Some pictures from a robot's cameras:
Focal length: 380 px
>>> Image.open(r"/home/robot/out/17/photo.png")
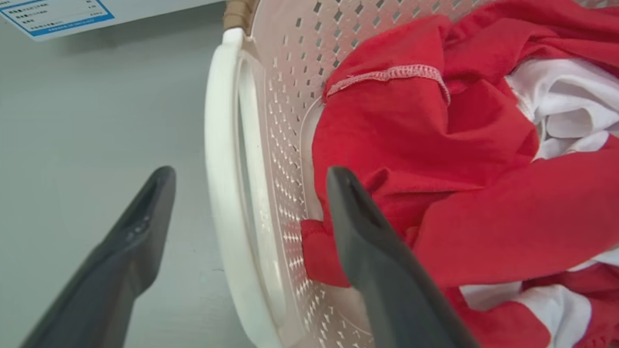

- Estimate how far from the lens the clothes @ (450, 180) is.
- 19.8 centimeters
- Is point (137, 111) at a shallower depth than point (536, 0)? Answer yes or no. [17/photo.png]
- No
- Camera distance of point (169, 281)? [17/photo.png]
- 26.7 centimeters
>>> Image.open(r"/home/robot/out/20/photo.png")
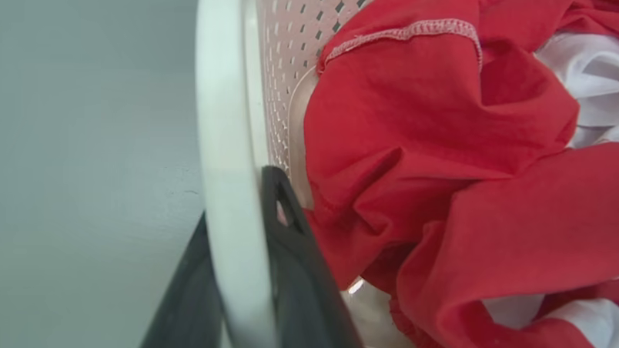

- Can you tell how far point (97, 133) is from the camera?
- 23.9 centimeters
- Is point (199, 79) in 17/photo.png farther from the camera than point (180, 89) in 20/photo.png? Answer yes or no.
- Yes
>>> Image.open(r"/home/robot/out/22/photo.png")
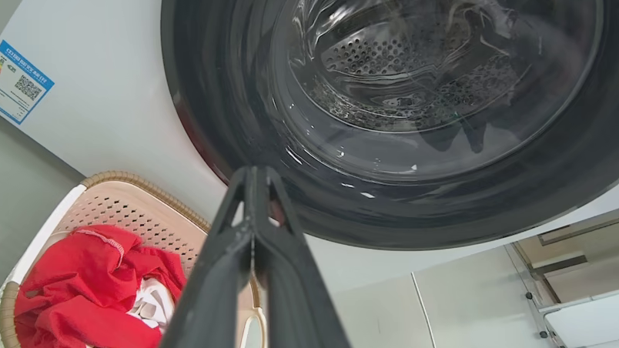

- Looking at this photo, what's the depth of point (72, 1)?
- 32.7 centimeters
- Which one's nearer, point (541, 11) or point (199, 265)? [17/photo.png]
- Point (541, 11)
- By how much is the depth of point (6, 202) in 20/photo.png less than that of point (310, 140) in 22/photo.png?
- 21.5 centimeters
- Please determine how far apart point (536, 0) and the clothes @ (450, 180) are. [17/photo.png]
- 11.7 centimeters
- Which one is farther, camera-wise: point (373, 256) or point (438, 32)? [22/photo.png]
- Point (373, 256)
